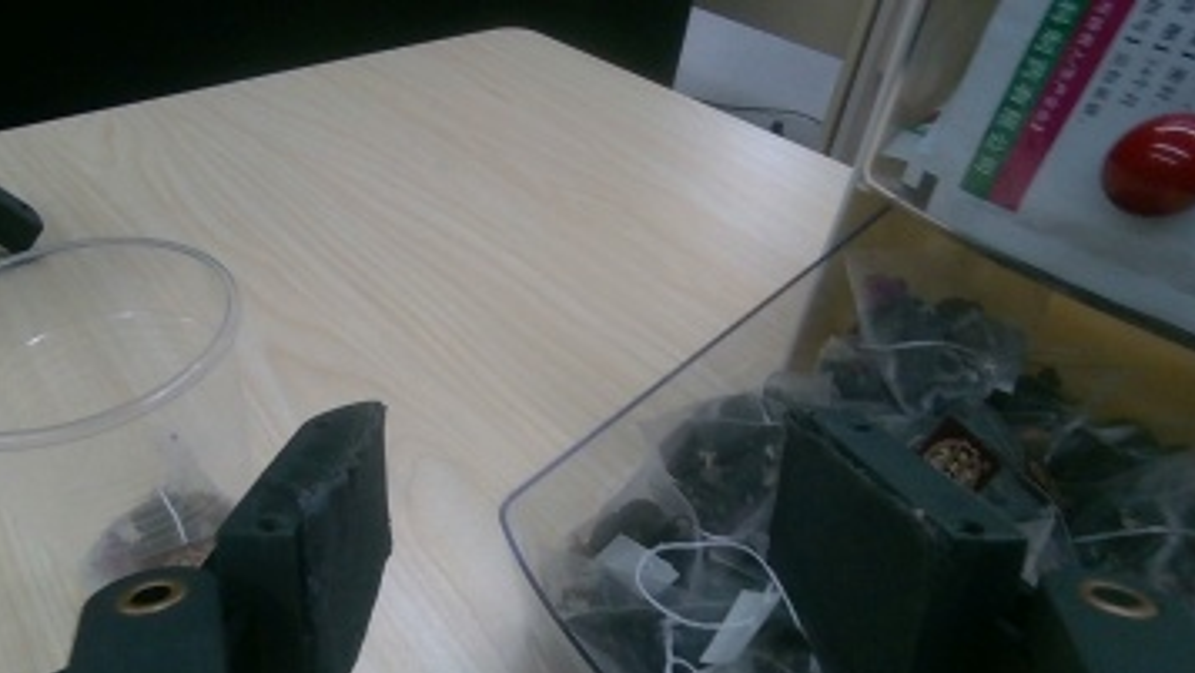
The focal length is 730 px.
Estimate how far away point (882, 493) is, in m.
0.076
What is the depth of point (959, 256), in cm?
19.2
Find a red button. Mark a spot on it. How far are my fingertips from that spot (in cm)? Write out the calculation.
Where the fingertips would meet: at (571, 444), depth ≈ 11.2 cm
Red button: at (1163, 162), depth ≈ 12.4 cm
Ahead = object depth - fingertip depth = 12.4 - 11.2 = 1.2 cm
Right of the fingertips ≈ 10.3 cm
Down from the fingertips ≈ -4.8 cm
Straight-line distance = √(ahead² + right² + down²) = √(1.2² + 10.3² + (-4.8)²) = 11.4 cm
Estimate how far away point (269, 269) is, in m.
0.334
